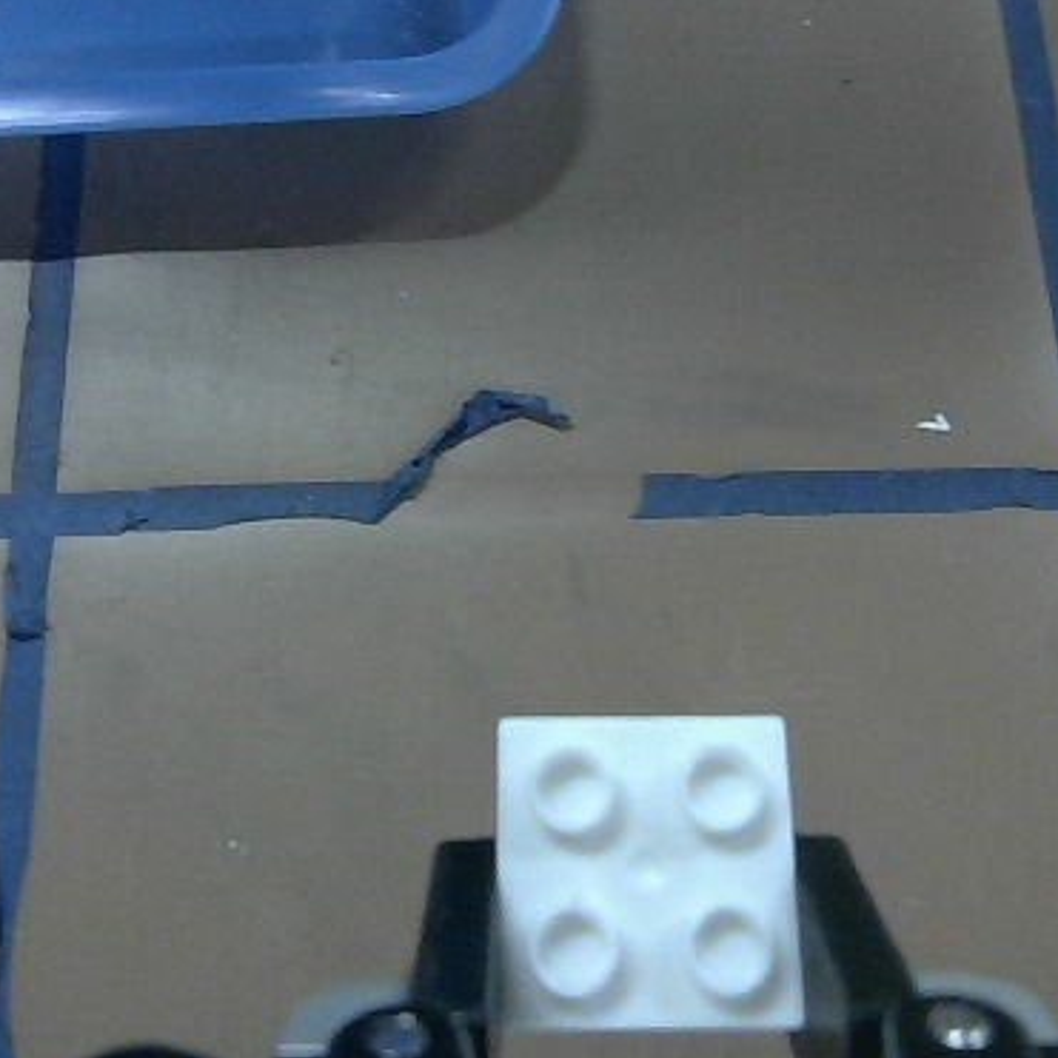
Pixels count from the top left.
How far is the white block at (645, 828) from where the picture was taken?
14.3 cm
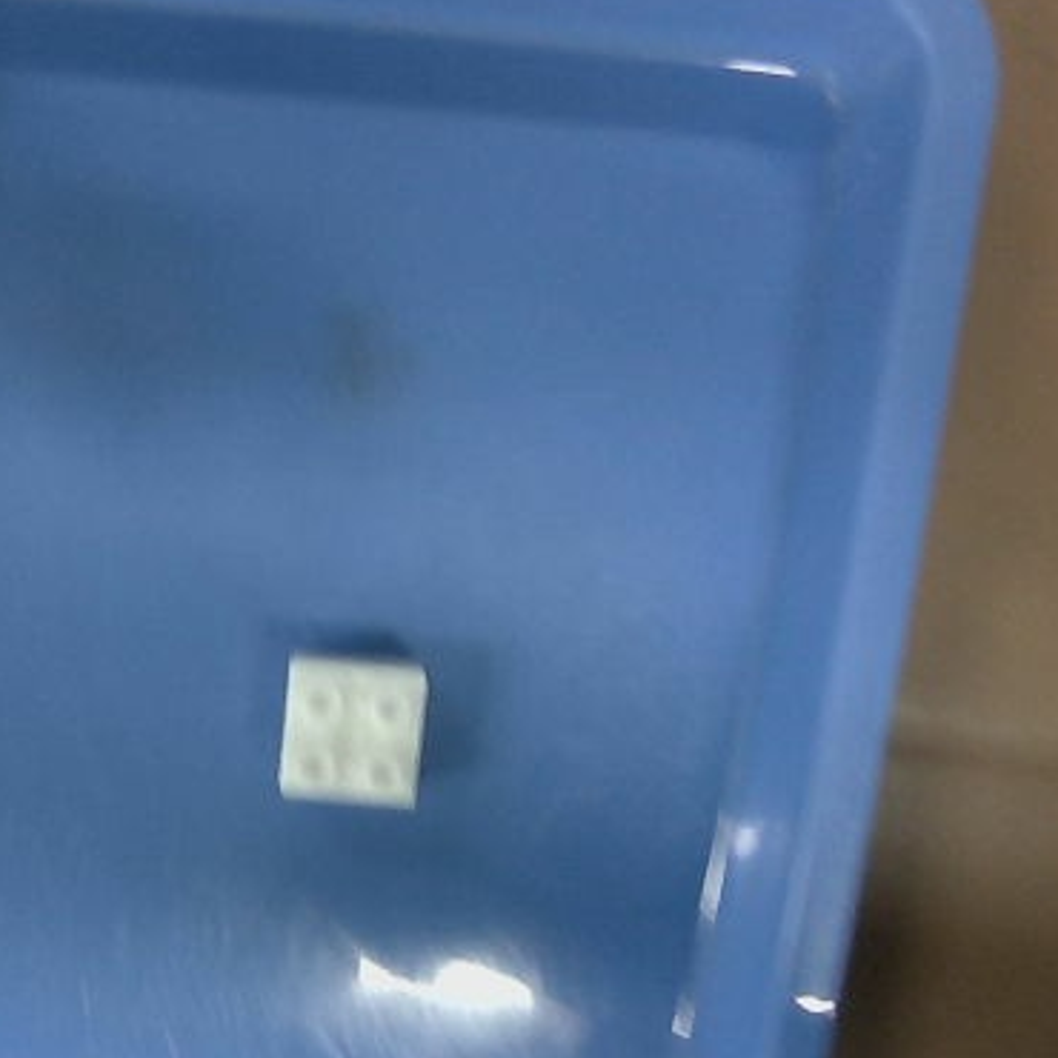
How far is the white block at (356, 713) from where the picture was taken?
31.3 cm
